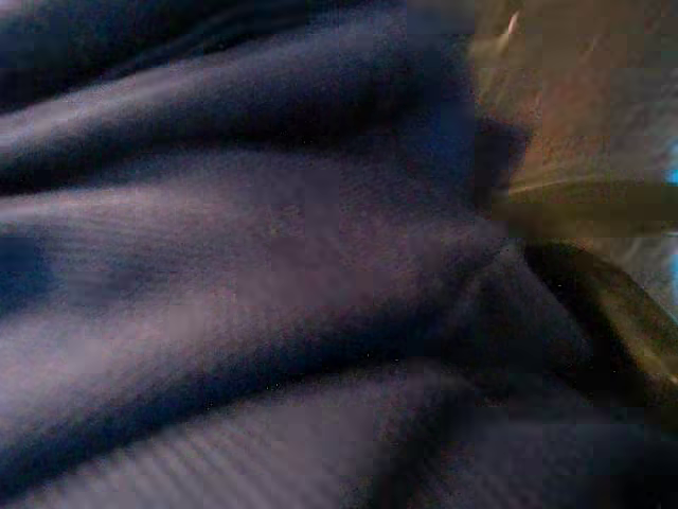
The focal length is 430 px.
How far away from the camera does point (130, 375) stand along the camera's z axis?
0.172ft

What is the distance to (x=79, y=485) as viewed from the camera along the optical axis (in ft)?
0.192

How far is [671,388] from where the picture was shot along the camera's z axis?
0.196 ft

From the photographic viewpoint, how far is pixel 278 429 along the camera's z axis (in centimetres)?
5.1

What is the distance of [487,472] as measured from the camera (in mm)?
51

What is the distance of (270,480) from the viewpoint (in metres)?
0.049

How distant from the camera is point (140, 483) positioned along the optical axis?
57 mm

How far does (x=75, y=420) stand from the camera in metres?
0.050

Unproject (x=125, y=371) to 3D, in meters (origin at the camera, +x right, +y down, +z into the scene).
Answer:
(-0.026, 0.015, 0.053)

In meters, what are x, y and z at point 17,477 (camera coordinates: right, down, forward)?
(-0.042, 0.030, 0.056)

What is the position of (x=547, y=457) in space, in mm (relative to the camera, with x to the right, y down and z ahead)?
(25, 25, 51)

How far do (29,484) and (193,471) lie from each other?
0.023 metres

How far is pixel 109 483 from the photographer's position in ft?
0.190
